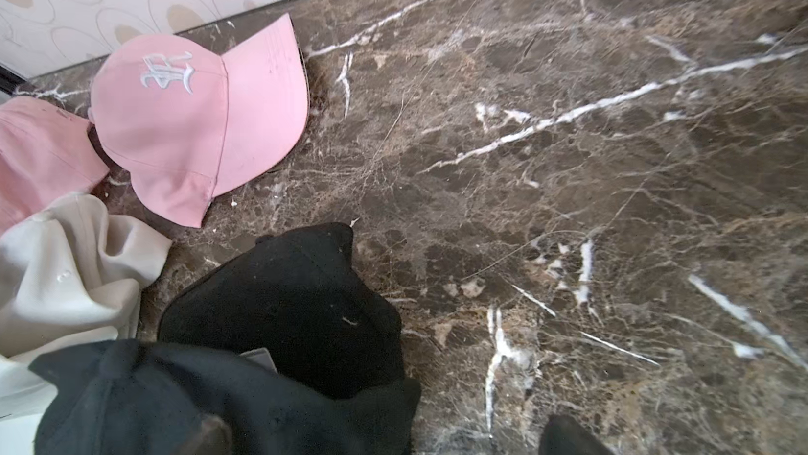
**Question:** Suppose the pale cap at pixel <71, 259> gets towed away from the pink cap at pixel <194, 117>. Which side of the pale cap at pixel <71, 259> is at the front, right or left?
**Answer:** left

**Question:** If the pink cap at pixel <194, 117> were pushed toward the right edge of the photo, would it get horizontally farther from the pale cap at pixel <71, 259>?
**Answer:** yes

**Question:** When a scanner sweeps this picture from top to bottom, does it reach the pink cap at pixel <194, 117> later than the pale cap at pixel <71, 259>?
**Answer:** no

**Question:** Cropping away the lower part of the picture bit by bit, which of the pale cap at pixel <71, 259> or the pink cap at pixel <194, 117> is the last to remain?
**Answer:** the pink cap

